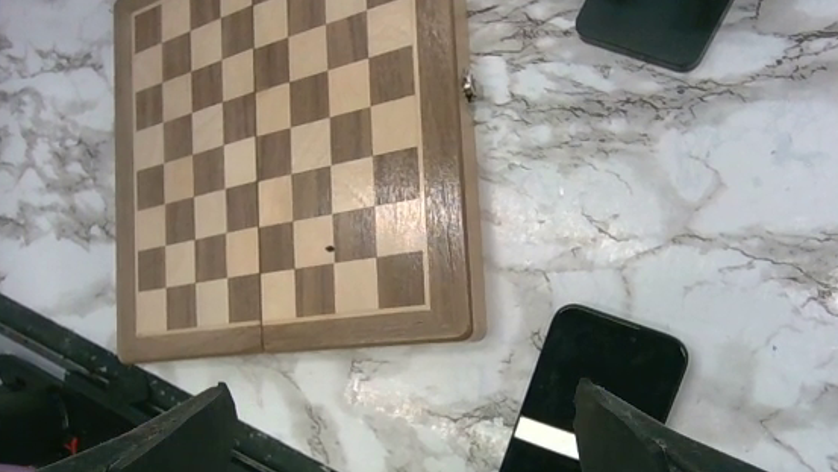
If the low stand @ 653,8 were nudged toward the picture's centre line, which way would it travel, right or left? left
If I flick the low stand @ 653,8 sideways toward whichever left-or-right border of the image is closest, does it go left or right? right
